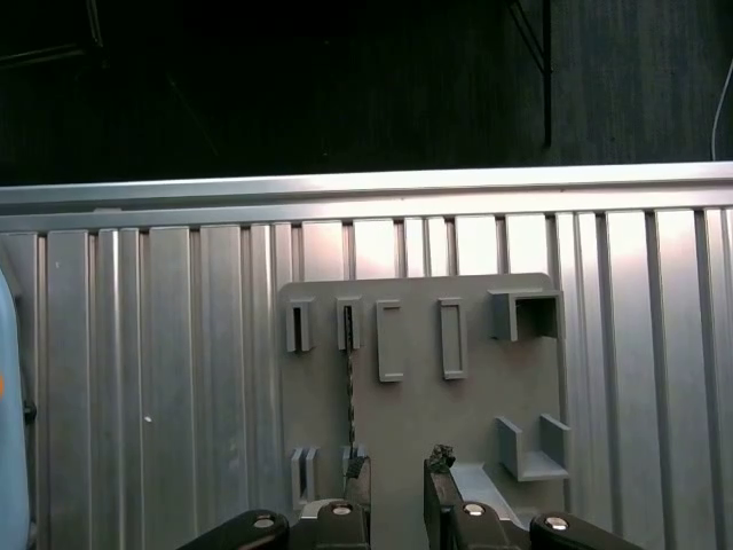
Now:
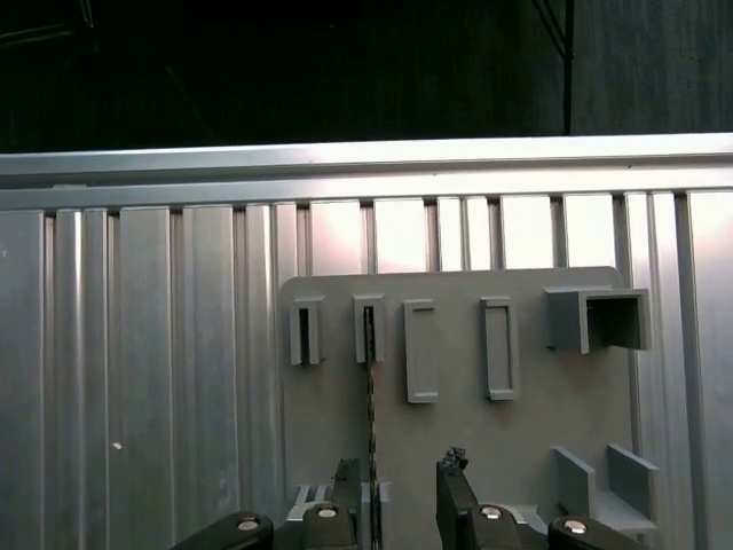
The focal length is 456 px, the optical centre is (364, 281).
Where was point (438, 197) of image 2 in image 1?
[404, 217]
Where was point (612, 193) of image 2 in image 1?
[545, 213]
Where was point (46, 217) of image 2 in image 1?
[89, 235]
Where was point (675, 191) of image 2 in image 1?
[596, 212]
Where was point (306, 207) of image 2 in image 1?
[299, 226]
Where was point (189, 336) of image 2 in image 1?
[206, 330]
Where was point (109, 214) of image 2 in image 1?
[140, 233]
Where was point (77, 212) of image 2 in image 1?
[115, 231]
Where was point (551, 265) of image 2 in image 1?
[496, 271]
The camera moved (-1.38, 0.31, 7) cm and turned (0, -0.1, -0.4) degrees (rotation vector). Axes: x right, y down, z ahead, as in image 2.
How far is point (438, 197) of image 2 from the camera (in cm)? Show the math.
Match in image 1: (404, 217)
Lens distortion: small
With the camera's turn undone = (404, 217) rotated by (0, 0.1, 0.4) degrees = (405, 217)
Shift in x = 405 - 438 = -33 px
Pixels from centre = 405 - 364 = 41 px
Depth = (focal length * move right - pixels from centre * move ahead) / shift = (456 * (-1.38) - 41 * 7) / (-33) = (-629.28 - 287) / (-33) = -916.28 / (-33) = 27.8 cm
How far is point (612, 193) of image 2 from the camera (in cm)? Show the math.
Match in image 1: (545, 213)
Lens distortion: small
With the camera's turn undone = (545, 213) rotated by (0, 0.1, 0.4) degrees = (546, 214)
Shift in x = 546 - 612 = -66 px
Pixels from centre = 546 - 364 = 182 px
Depth = (focal length * move right - pixels from centre * move ahead) / shift = (456 * (-1.38) - 182 * 7) / (-66) = (-629.28 - 1274) / (-66) = -1903.28 / (-66) = 28.8 cm
